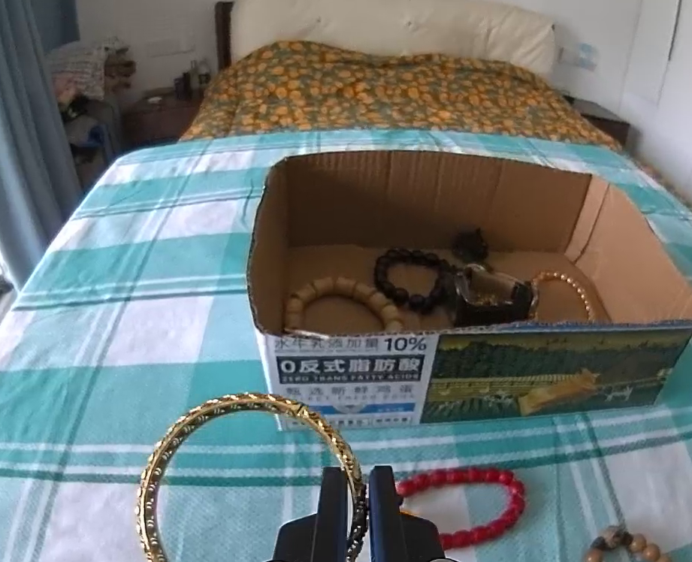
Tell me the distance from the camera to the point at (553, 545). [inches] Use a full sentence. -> The depth of the point at (553, 545) is 8.0 in.
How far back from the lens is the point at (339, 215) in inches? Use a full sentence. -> The estimated depth of the point at (339, 215) from the camera is 15.8 in.
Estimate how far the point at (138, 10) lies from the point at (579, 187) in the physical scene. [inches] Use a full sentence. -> The point at (138, 10) lies at a distance from the point at (579, 187) of about 97.7 in.
